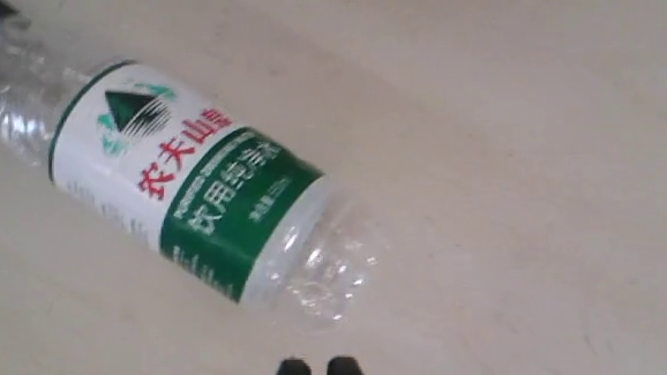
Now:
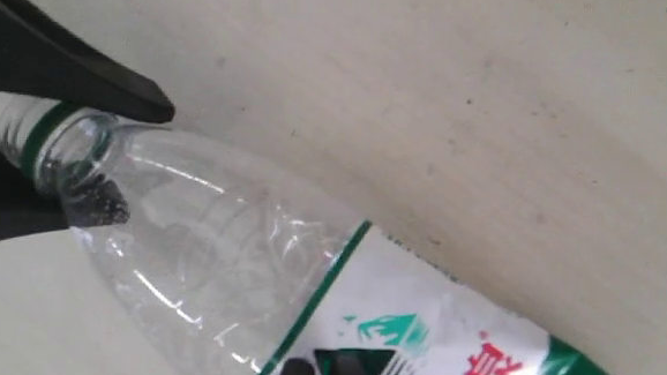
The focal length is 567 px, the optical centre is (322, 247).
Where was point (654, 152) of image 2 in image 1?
[334, 24]
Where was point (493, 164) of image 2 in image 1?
[249, 41]
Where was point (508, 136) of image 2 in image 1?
[256, 24]
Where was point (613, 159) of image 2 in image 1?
[313, 30]
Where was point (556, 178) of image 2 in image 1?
[285, 44]
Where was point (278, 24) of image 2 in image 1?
out of view
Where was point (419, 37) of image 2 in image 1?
out of view
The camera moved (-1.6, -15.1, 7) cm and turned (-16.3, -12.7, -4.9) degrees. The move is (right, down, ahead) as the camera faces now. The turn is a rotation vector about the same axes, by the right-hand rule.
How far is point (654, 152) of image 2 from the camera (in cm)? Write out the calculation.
Same point in image 1: (334, 24)
Lens distortion: small
Without the rotation = (334, 24) rotated by (16.3, 12.7, 4.9) degrees = (509, -198)
Parallax in y = -198 - 152 = -350 px
Pixels from centre = -198 - 247 = -445 px
Depth = (focal length * move down - pixels from centre * move ahead) / parallax = (567 * (-15.1) - (-445) * 7) / (-350) = (-8561.7 - (-3115)) / (-350) = -5446.7 / (-350) = 15.6 cm
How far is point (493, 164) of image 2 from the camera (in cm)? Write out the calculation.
Same point in image 1: (249, 41)
Lens distortion: small
Without the rotation = (249, 41) rotated by (16.3, 12.7, 4.9) degrees = (403, -170)
Parallax in y = -170 - 164 = -334 px
Pixels from centre = -170 - 247 = -417 px
Depth = (focal length * move down - pixels from centre * move ahead) / parallax = (567 * (-15.1) - (-417) * 7) / (-334) = (-8561.7 - (-2919)) / (-334) = -5642.7 / (-334) = 16.9 cm
